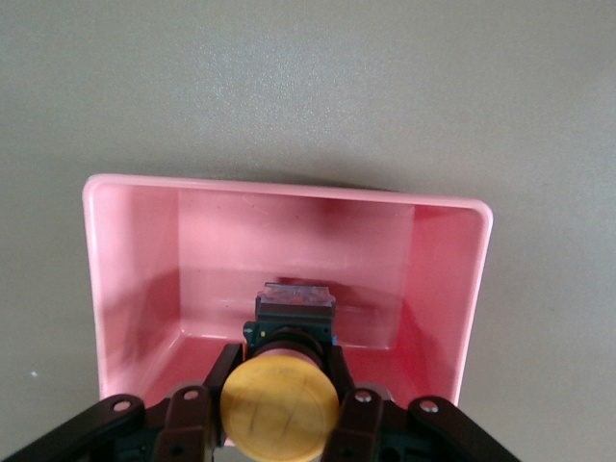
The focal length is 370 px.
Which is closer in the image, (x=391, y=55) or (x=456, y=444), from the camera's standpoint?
(x=456, y=444)

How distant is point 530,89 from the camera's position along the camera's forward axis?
0.186 m

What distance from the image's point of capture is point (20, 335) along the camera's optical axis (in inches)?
8.68

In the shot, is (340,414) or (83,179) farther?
(83,179)

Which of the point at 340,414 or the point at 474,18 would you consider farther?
the point at 474,18

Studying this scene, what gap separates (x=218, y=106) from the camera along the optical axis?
7.45 inches

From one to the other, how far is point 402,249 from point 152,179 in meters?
0.132

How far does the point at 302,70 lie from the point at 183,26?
2.44 inches

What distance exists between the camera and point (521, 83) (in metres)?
0.186

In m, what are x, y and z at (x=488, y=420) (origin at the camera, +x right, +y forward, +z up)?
(0.111, 0.231, -0.117)

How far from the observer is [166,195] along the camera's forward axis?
0.182 m

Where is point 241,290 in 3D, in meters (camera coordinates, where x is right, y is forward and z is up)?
(-0.039, 0.210, -0.032)

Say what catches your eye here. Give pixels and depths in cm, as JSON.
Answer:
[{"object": "yellow button", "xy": [281, 407], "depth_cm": 11.9}, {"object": "pink box", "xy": [135, 279], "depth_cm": 16.0}]

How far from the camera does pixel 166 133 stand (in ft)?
0.632

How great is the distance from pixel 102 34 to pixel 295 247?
0.473 ft

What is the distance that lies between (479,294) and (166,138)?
0.192 m

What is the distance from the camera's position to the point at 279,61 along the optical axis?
7.25 inches

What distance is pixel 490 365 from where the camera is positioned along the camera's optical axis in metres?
0.222
